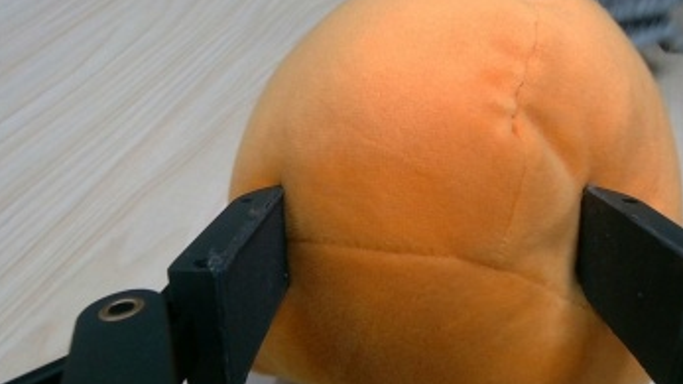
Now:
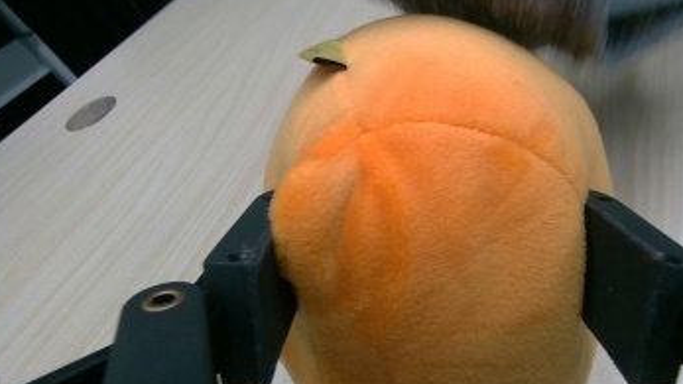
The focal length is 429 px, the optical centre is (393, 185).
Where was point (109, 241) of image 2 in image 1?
[46, 97]
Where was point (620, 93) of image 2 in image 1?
hidden
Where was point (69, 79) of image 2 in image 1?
out of view
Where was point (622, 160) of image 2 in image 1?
hidden
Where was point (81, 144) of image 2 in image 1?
out of view
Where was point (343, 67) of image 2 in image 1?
moved
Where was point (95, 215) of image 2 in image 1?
[28, 68]
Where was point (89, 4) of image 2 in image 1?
out of view
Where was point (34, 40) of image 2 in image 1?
out of view
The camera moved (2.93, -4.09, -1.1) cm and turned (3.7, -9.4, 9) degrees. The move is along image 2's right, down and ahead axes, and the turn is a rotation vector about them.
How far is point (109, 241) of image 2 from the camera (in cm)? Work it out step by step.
Match in image 1: (46, 97)
Lens distortion: small
Corrected for the turn = (46, 97) rotated by (-3.7, 9.4, -9) degrees = (145, 177)
Disparity in y = 177 − 241 = -64 px
Pixels from centre = 177 − 185 = -8 px
Depth = (focal length × move down − pixels from centre × move ahead) ÷ disparity = (429 × (-4.09) − (-8) × (-1.1)) ÷ (-64) = (-1754.61 − 8.8) ÷ (-64) = -1763.41 ÷ (-64) = 27.6 cm
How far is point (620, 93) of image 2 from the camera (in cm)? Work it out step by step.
Match in image 1: hidden, so can't triangulate
Estimated depth ≈ 24.6 cm
